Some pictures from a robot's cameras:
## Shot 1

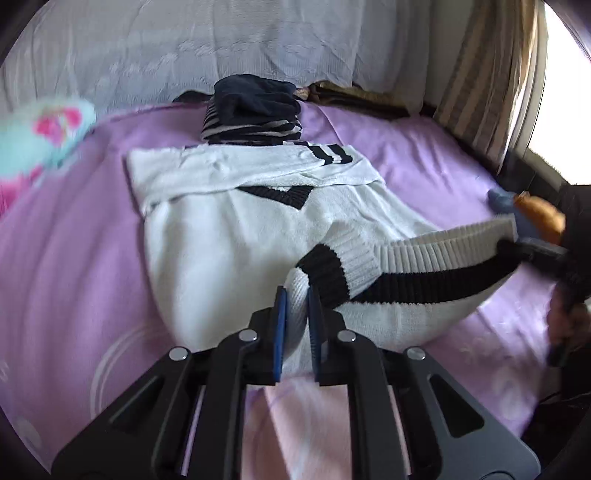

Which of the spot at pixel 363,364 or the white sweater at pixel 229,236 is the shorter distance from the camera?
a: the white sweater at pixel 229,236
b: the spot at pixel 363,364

b

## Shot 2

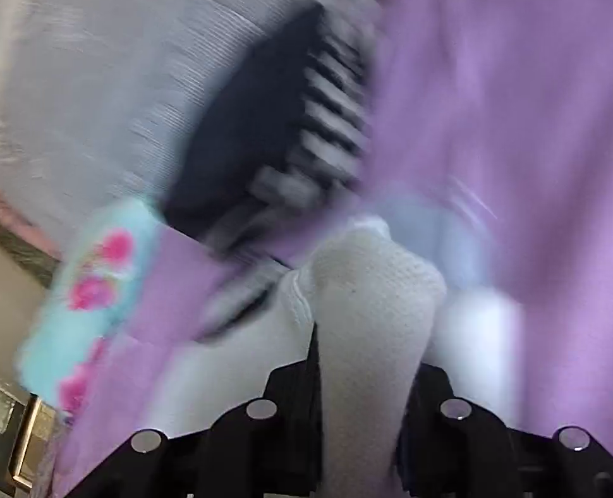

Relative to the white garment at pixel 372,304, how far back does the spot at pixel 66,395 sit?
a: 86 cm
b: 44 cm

b

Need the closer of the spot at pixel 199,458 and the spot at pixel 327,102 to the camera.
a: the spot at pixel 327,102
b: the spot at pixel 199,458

b

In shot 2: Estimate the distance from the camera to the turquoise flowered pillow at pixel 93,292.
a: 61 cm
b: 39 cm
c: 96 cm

a

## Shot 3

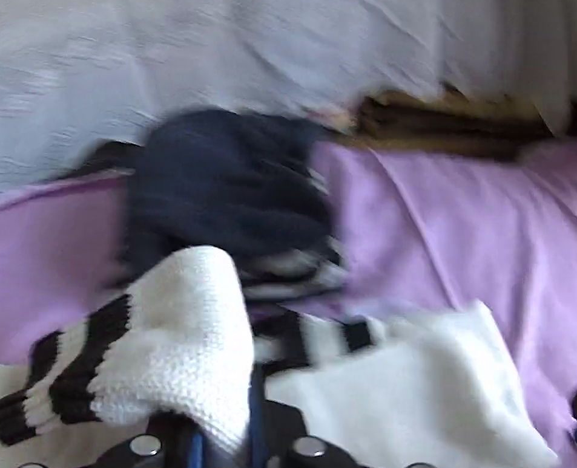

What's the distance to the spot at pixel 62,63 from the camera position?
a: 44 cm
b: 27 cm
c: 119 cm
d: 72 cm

a

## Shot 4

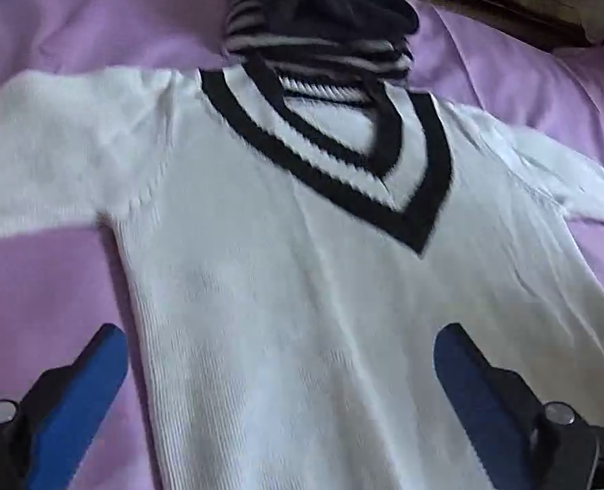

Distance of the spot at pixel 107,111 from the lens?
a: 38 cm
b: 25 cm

b

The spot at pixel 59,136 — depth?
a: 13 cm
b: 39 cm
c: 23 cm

c

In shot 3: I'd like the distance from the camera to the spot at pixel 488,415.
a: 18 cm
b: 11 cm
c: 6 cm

a

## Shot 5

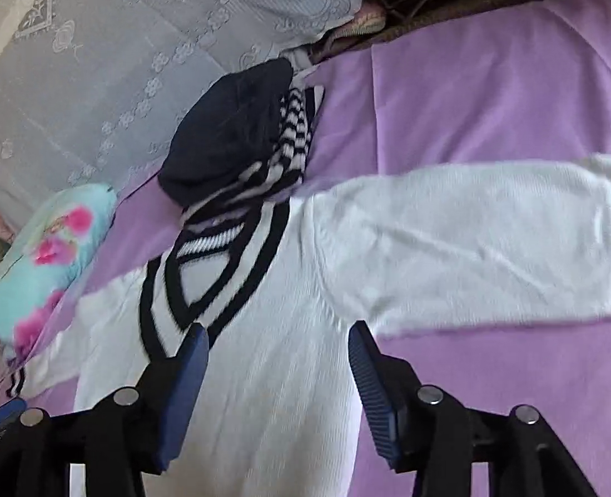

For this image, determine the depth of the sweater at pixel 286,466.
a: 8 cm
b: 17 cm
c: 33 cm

b

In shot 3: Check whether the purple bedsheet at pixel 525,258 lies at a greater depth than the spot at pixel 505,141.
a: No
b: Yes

a

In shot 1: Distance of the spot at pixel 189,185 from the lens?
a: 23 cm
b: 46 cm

a

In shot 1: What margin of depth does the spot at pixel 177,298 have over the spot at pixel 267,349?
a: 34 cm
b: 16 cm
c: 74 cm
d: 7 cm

d

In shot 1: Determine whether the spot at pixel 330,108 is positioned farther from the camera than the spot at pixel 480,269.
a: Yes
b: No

a

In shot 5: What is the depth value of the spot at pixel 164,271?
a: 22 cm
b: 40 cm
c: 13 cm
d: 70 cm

b

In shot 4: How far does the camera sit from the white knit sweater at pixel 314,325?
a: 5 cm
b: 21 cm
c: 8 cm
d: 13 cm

b

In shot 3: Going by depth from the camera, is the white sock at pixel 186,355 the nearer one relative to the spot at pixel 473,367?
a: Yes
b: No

a

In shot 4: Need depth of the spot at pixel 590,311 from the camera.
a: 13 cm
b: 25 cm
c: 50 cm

b

